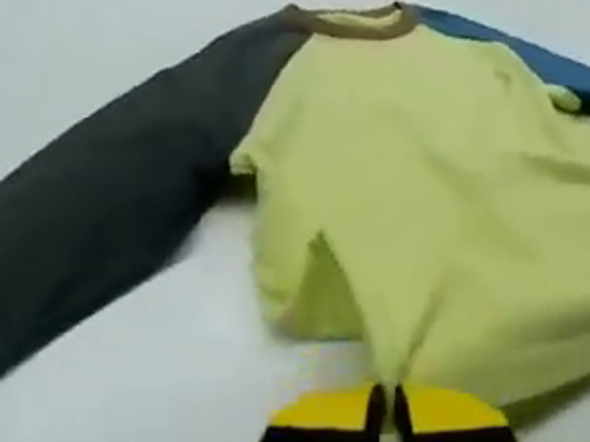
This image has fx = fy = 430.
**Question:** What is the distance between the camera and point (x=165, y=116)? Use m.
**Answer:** roughly 0.27m

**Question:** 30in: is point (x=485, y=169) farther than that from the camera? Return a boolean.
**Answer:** false

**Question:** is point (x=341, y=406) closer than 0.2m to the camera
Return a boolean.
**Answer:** true

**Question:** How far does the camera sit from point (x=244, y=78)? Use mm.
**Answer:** roughly 305mm

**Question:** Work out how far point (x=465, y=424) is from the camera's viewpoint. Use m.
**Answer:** roughly 0.08m

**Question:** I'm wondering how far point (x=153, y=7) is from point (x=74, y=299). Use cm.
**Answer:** roughly 31cm

